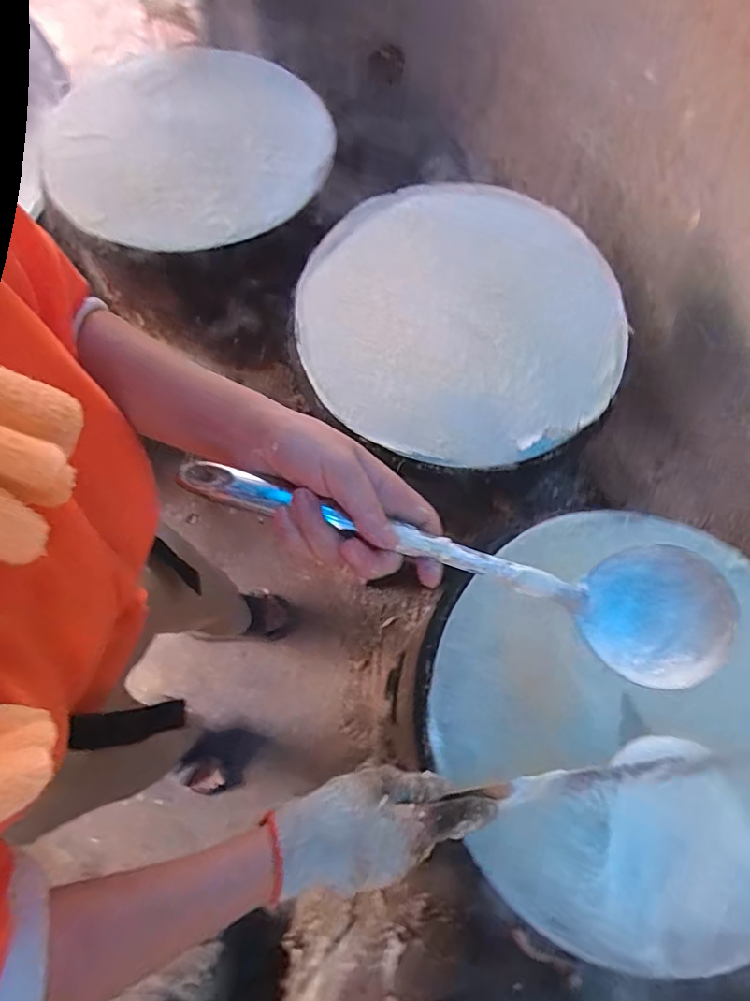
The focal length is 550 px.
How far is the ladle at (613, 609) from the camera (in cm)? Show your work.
Opposite edges: (188, 462), (699, 684)
Physical size ≈ 34.1 cm
Size in the image = √((699 - 188)² + (684 - 462)²) = 557 px
Depth = focal length × physical size / size in the image = 550 × 34.1 / 557 = 33.7 cm
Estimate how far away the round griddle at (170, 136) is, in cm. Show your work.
Opposite edges: (39, 147), (336, 147)
Physical size ≈ 39.0 cm
Size in the image = 336 - 39 = 297 px
Depth = focal length × physical size / size in the image = 550 × 39.0 / 297 = 72.2 cm
